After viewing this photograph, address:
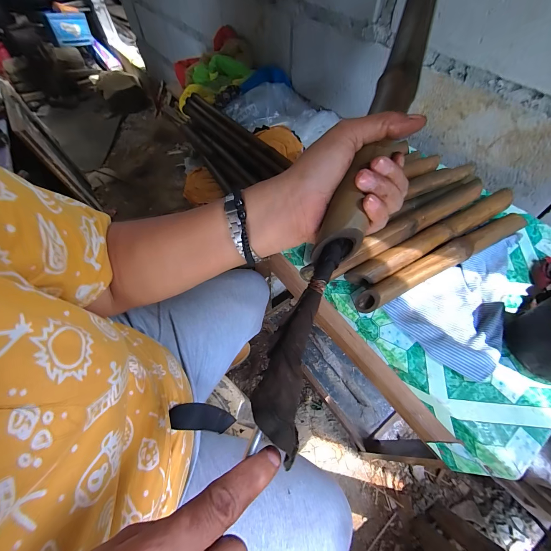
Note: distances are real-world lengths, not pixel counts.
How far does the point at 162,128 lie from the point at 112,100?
684mm

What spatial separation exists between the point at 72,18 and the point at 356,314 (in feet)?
9.148

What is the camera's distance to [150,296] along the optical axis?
0.927 ft

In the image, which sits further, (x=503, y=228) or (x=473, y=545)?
(x=473, y=545)

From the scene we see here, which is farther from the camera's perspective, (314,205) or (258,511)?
(258,511)

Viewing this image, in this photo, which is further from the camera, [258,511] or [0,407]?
[258,511]

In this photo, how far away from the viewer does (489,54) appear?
0.492 m

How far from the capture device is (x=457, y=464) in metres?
0.377

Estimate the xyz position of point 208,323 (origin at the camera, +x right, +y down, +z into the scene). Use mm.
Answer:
(-123, 88, 491)

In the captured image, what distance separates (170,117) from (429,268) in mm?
1678

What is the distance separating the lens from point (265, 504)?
0.341m

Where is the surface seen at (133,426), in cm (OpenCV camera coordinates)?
(-13.9, 14.8, 26.0)

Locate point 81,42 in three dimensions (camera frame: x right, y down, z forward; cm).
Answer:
(-138.0, -165.6, 189.1)

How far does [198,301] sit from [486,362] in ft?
1.482

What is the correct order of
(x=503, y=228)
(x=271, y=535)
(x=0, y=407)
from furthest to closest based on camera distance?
(x=503, y=228) > (x=271, y=535) > (x=0, y=407)

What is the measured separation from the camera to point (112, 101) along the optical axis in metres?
1.873

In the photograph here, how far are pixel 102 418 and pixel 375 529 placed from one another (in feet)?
2.868

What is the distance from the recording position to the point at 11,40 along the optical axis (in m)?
1.689

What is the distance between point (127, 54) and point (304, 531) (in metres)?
2.818

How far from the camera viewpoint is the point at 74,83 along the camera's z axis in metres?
1.904

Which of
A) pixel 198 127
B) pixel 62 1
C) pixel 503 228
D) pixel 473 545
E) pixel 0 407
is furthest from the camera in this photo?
pixel 62 1

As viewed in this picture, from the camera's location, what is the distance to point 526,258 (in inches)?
17.54

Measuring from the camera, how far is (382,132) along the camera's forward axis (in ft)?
0.658
